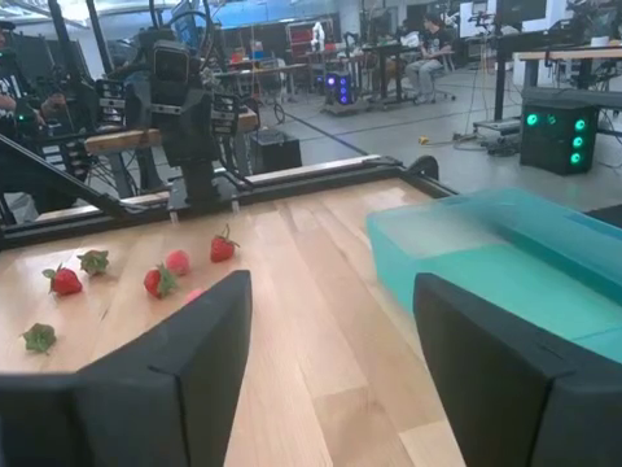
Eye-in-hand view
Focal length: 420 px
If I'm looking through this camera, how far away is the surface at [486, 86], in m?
About 4.712 metres from the camera.

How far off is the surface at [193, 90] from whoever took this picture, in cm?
It's roughly 54.8 centimetres from the lens.

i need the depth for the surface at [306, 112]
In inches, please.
It's 200.8 inches away.

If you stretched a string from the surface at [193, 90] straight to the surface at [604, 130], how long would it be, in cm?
roughly 388.7 centimetres

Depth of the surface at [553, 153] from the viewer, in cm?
Estimated at 337.0 centimetres.

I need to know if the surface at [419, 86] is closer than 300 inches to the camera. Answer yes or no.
yes

